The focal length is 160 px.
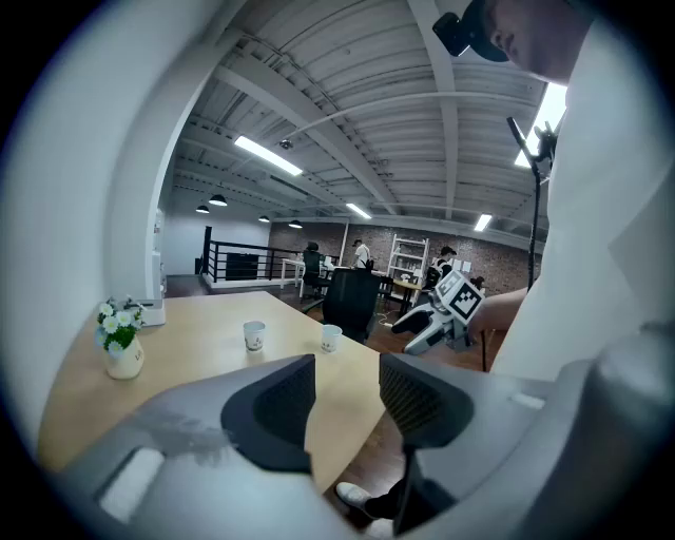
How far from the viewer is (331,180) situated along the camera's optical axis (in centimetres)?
357.4

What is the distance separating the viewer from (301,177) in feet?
11.113

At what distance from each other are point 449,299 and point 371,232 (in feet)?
15.926

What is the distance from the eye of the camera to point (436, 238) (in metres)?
4.135

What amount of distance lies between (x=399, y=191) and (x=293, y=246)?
347.3 cm

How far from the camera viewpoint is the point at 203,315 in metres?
0.514

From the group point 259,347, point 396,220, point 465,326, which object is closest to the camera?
point 465,326

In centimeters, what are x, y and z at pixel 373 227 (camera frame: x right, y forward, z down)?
(104.1, 485.4, -141.9)

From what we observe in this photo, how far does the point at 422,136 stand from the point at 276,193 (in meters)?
4.142

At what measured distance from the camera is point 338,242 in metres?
4.901

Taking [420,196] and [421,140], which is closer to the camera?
[421,140]

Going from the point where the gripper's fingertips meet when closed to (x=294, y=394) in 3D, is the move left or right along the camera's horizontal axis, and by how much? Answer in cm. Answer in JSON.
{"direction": "left", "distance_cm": 3.3}

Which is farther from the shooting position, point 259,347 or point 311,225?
point 311,225

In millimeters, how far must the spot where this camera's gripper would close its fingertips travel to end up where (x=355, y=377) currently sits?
421

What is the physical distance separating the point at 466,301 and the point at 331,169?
3.642 metres

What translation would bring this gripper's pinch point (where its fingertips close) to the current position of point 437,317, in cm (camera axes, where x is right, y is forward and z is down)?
(17.7, 16.4, 3.5)

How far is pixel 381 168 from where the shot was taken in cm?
272.7

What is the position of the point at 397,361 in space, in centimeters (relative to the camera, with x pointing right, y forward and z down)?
(3.3, 8.5, 5.3)

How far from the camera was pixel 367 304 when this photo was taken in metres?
1.313

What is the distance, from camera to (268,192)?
4.248 meters

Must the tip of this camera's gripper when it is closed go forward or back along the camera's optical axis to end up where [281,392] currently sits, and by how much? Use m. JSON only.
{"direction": "back", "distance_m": 0.048}

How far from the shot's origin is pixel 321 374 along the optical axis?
0.417 meters

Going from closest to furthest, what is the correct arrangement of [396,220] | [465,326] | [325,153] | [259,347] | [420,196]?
[465,326], [259,347], [325,153], [420,196], [396,220]

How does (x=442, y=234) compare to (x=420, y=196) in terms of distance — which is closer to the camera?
(x=420, y=196)

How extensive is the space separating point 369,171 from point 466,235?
3.333m

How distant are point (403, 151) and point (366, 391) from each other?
3.027 metres

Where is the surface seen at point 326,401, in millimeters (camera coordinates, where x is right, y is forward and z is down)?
(-35, 327, 316)
